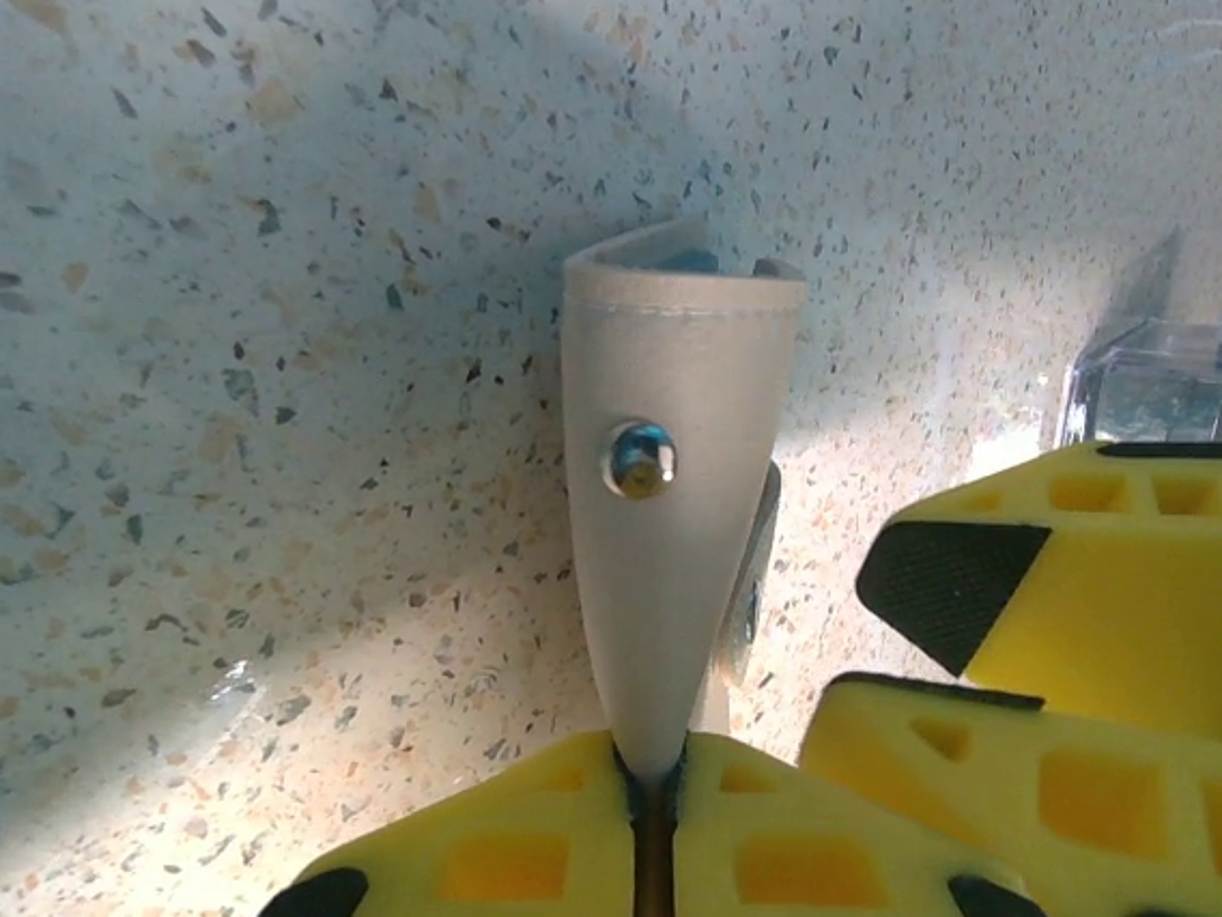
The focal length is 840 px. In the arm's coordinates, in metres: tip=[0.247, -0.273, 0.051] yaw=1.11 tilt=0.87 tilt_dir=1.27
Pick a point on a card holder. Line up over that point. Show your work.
Card holder: pixel (676, 369)
Spot straight below the gripper: (436, 651)
Error right in the picture: about -0.003 m
Error up in the picture: about 0.047 m
Picture right, in the arm's axes = (cos(yaw), sin(yaw)) = (cos(1.11), sin(1.11)) = (0.445, 0.896)
Picture up, in the arm's axes = (-sin(yaw), cos(yaw)) = (-0.896, 0.445)
Move = error right * picture right + error up * picture up = -0.003 * (0.445, 0.896) + 0.047 * (-0.896, 0.445) = (-0.043, 0.018) m
New position = tip + move = (0.247, -0.273) + (-0.043, 0.018) = (0.204, -0.255) m
Distance to move = sqrt((-0.043)^2 + 0.018^2) = 0.047 m
Lined up before moving (within 0.02 m)? 0.047 >= 0.02, so no
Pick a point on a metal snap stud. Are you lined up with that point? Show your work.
Metal snap stud: pixel (642, 459)
Spot straight below the gripper: (436, 651)
Error right in the picture: about -0.007 m, after correcting for the viewing angle (in raw pixels, the point is right of the landing spot)
Error up in the picture: about 0.040 m
Picture right, in the arm's axes = (cos(yaw), sin(yaw)) = (cos(1.11), sin(1.11)) = (0.445, 0.896)
Picture up, in the arm's axes = (-sin(yaw), cos(yaw)) = (-0.896, 0.445)
Move = error right * picture right + error up * picture up = -0.007 * (0.445, 0.896) + 0.040 * (-0.896, 0.445) = (-0.039, 0.012) m
New position = tip + move = (0.247, -0.273) + (-0.039, 0.012) = (0.208, -0.261) m
Distance to move = sqrt((-0.039)^2 + 0.012^2) = 0.041 m
Lined up (within 0.02 m)? 0.041 >= 0.02, so no
